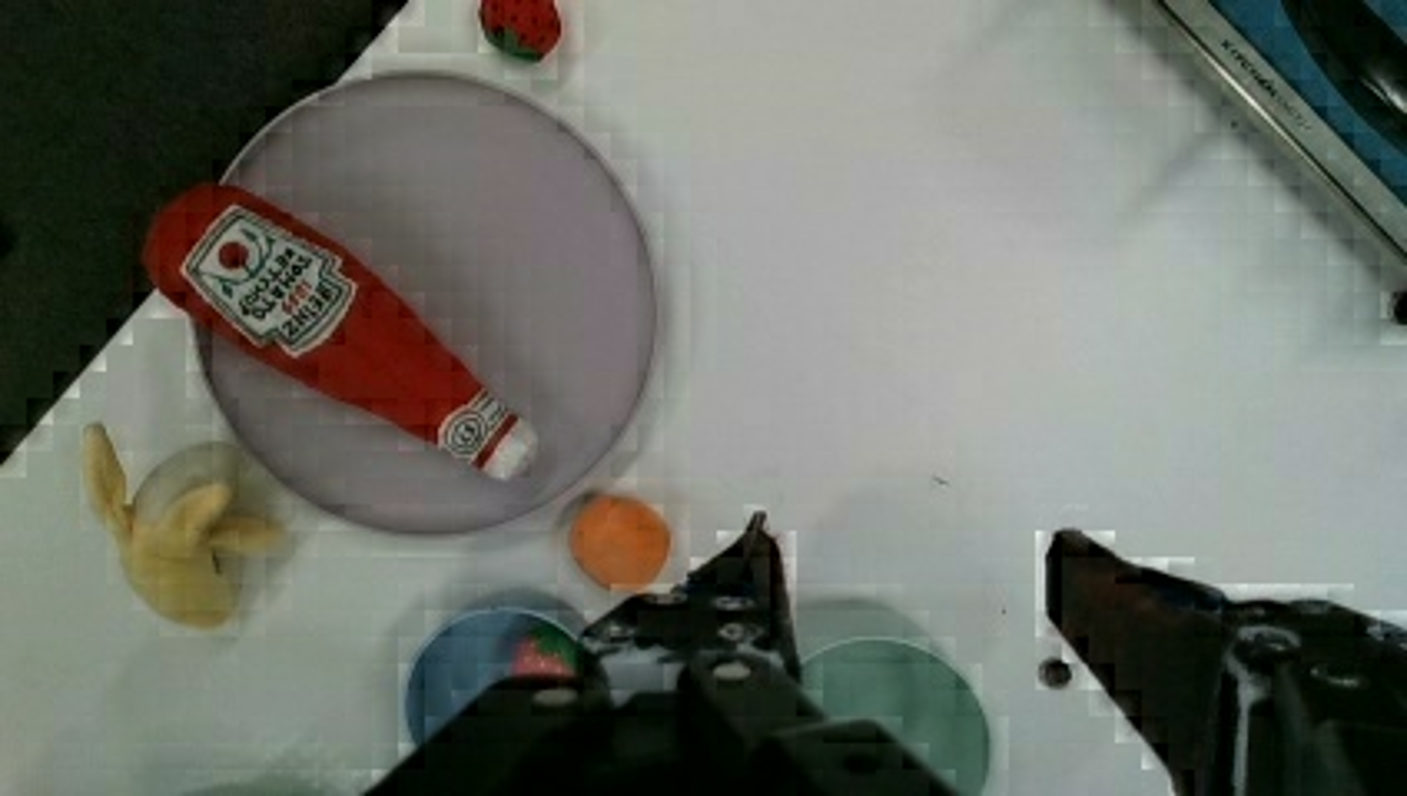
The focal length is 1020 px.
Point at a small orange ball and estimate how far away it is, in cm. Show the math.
Position in the image: (618, 538)
Edges: (620, 495), (620, 588)
Size in pixels = 588 − 495 = 93 px
Actual size ≈ 5.0 cm
Distance = focal length × actual size / size in pixels = 1020 × 5.0 / 93 = 54.8 cm
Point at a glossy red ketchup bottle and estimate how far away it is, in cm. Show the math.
Position in the image: (333, 333)
Edges: (302, 379), (369, 272)
Size in pixels = √((369 − 302)² + (379 − 272)²) = 126 px
Actual size ≈ 6.3 cm
Distance = focal length × actual size / size in pixels = 1020 × 6.3 / 126 = 51.0 cm
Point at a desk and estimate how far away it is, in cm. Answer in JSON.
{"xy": [927, 333], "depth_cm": 57.7}
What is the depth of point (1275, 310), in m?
0.584
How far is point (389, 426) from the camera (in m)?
0.557
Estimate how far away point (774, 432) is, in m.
0.572
